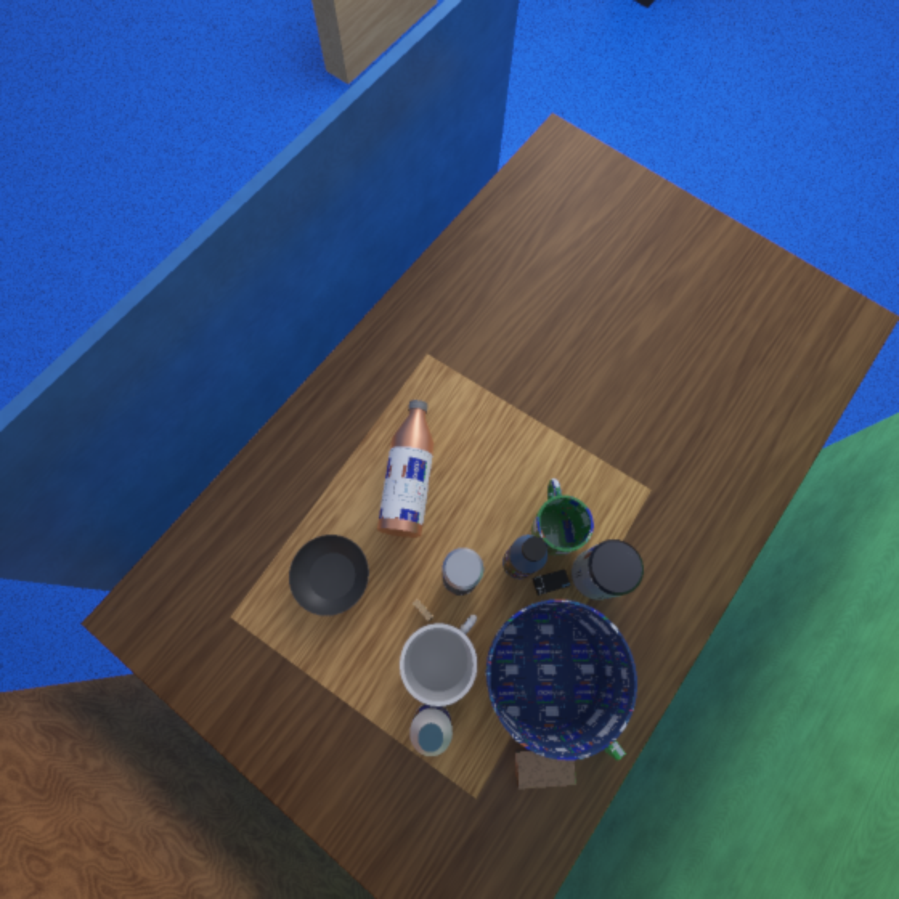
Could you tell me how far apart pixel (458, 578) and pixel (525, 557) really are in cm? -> around 8.9 centimeters
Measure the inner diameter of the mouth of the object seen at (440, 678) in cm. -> around 8.7 centimeters
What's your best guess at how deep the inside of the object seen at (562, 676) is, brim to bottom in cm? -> around 13.5 centimeters
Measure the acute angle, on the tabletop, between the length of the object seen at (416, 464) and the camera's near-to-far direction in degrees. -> around 5°
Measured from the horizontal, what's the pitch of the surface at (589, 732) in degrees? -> around 85°
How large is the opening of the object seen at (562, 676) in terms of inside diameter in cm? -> around 17.4 centimeters
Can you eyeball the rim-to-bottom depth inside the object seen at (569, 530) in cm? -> around 8.2 centimeters
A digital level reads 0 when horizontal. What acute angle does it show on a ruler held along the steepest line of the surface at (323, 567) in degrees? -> around 1°
